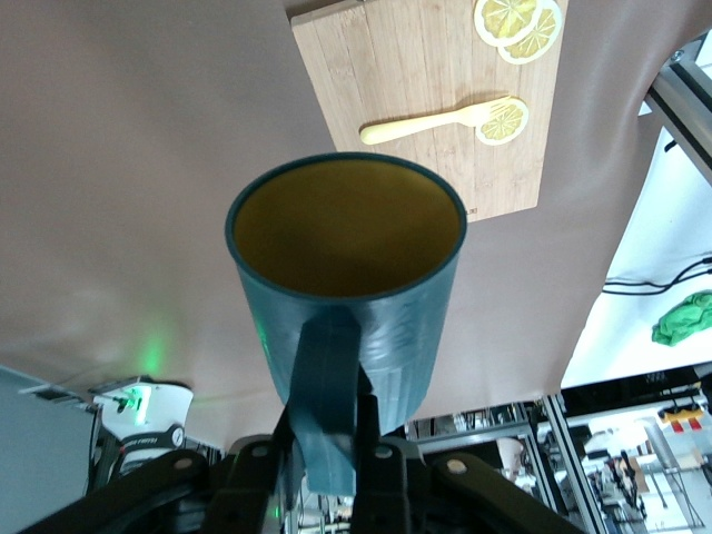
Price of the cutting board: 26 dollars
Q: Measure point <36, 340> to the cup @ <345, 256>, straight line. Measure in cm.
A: It's about 82.3 centimeters.
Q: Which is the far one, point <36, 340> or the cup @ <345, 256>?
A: Point <36, 340> lies farther out.
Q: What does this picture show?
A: A robot gripper holds a blue mug with a yellowish inside above a brown-grey table, with a wooden board carrying lemon slices and a light-coloured fork nearby.
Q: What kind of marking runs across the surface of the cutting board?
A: Wood grain stripes
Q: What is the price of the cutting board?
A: The cutting board costs 26 dollars.
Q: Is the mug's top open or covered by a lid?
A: The mug's top is open.
